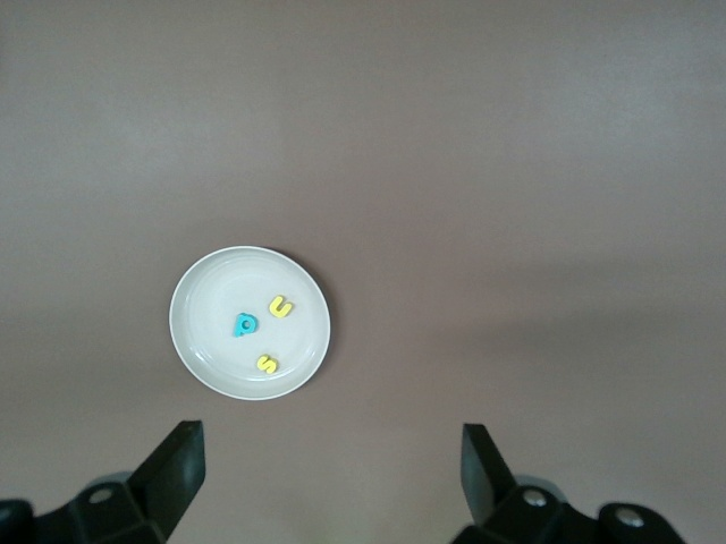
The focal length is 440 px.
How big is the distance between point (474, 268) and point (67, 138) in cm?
51.5

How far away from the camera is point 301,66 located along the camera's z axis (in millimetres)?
499

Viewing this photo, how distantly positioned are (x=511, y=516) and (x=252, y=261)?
47.7 cm

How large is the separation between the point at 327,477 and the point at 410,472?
0.12 m

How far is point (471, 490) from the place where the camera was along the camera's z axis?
13.4 centimetres

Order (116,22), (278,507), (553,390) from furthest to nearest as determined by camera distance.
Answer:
1. (278,507)
2. (553,390)
3. (116,22)

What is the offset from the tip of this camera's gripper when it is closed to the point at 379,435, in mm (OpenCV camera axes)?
(29, 159, 428)

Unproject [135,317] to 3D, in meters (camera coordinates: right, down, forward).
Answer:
(-0.297, 0.057, 0.564)

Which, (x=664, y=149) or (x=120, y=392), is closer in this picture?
(x=664, y=149)

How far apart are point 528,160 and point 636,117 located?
0.13 m

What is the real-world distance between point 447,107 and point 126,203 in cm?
40.3

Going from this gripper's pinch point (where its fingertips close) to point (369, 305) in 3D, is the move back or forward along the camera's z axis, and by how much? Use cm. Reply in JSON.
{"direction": "forward", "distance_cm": 39.1}

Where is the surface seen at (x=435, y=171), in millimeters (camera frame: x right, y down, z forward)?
(82, -121, 520)

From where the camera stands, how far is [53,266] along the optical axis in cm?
55.2

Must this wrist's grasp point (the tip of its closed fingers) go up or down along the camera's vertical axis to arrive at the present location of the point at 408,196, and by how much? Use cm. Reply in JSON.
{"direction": "up", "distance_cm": 15.2}

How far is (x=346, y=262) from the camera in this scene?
0.54 meters

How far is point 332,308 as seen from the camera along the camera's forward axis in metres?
0.56

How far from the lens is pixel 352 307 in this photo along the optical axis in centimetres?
55.5

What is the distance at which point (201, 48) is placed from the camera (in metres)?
0.50

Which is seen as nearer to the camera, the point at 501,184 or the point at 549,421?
the point at 501,184

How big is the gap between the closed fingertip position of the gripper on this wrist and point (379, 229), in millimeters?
389

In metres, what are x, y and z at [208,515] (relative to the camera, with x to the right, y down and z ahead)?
(-0.225, 0.345, 0.622)

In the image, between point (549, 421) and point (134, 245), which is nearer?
point (134, 245)

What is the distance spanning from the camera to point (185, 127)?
51.5 cm

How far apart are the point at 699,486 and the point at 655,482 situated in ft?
0.19

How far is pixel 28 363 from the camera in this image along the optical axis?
0.58 meters

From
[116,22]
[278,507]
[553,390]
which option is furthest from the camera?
[278,507]
